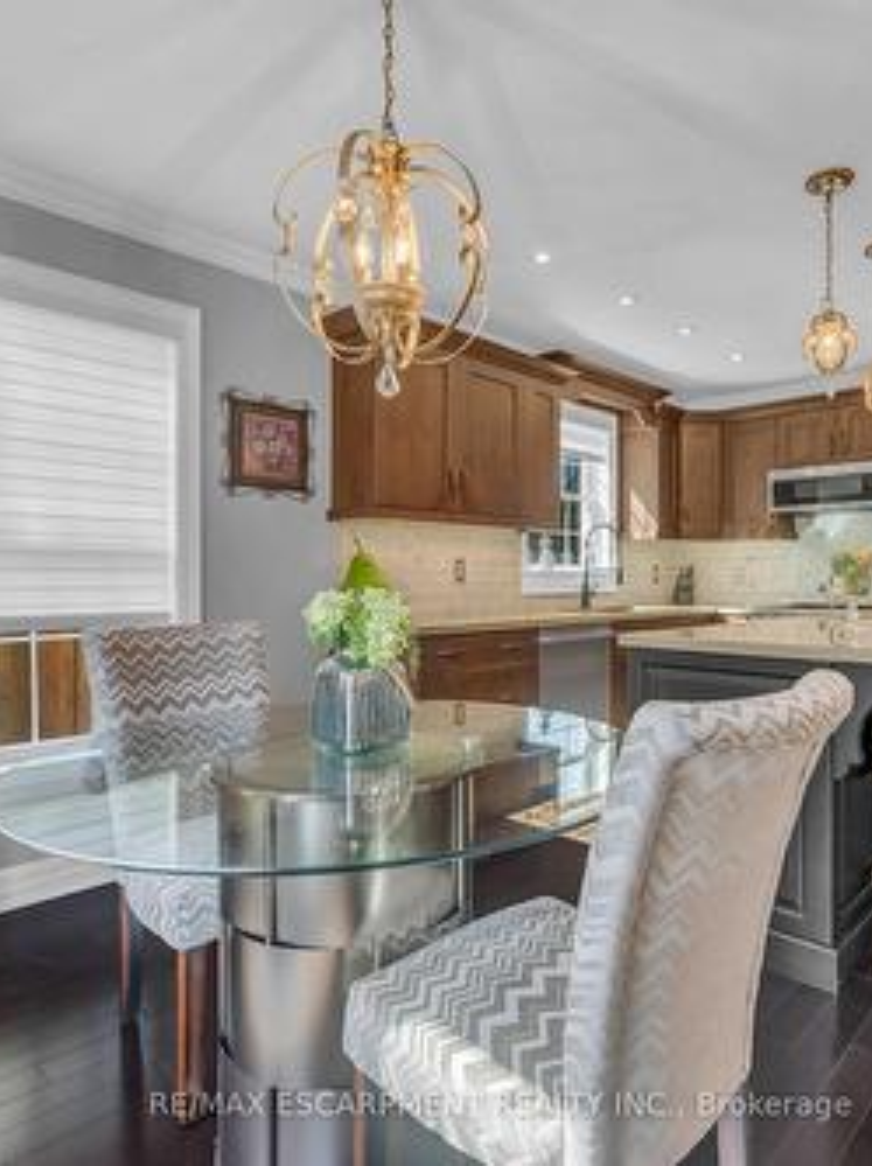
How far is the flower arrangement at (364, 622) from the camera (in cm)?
170.4
